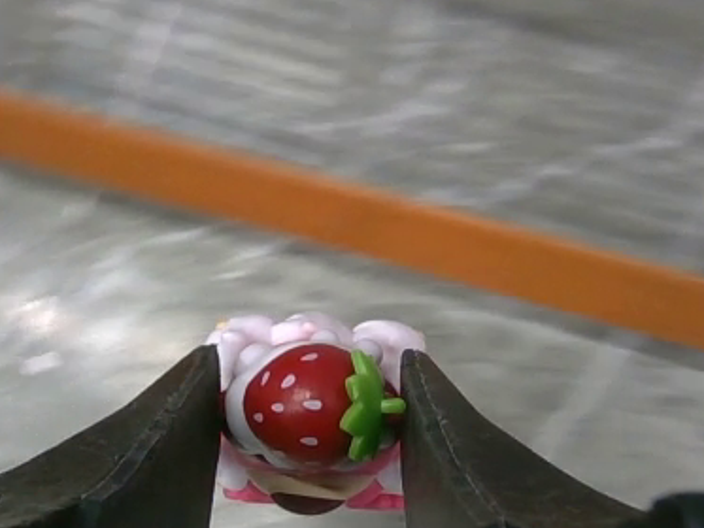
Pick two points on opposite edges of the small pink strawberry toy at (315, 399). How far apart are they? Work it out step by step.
Real span ~ 4.0 cm
Opposite edges: (315, 313), (315, 511)
Span in pixels = 511 - 313 = 198 px
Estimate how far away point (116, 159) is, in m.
0.233
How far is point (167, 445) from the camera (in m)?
0.097
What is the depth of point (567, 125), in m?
0.258
